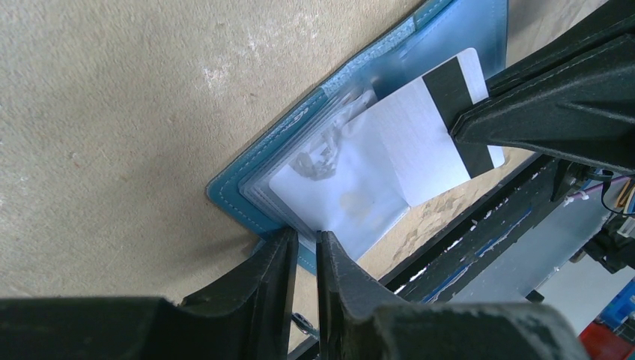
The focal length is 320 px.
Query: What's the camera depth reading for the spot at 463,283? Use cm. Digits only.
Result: 36.2
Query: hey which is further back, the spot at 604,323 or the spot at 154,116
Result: spot at 604,323
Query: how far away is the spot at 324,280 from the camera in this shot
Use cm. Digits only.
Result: 8.9
